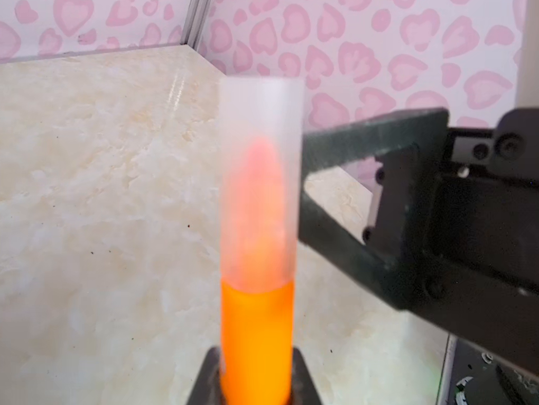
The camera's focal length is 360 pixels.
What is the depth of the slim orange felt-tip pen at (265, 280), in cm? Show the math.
Real span ≈ 1.4 cm
Edges: (221, 279), (293, 281)
Span in the image = sqrt((293 - 221)^2 + (281 - 279)^2) = 72 px
Distance from the camera = focal length * real span / span in the image = 360 * 1.4 / 72 = 7.0 cm
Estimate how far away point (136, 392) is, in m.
0.296
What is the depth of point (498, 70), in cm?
57.2
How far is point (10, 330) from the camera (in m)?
0.293
